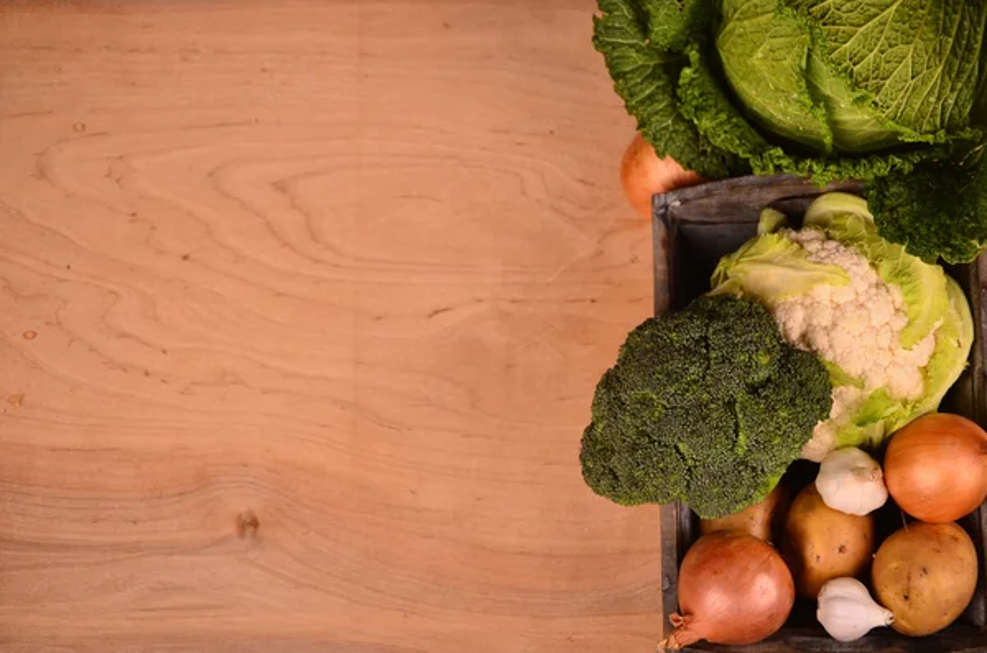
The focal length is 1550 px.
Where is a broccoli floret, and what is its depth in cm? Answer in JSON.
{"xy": [703, 410], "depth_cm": 104.5}
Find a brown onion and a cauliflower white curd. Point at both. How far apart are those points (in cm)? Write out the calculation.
Brown onion: pixel (650, 175), depth ≈ 116.7 cm
Cauliflower white curd: pixel (852, 333), depth ≈ 107.2 cm
Gap in the image plane ≈ 17.6 cm
Depth gap = 116.7 - 107.2 = 9.5 cm
Distance = √(gap in the image plane² + depth gap²) = √(17.6² + 9.5²) = 20.0 cm
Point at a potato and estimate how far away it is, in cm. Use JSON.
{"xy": [824, 543], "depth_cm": 107.0}
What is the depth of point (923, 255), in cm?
105.2
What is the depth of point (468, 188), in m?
1.270
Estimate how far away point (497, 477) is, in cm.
124.4
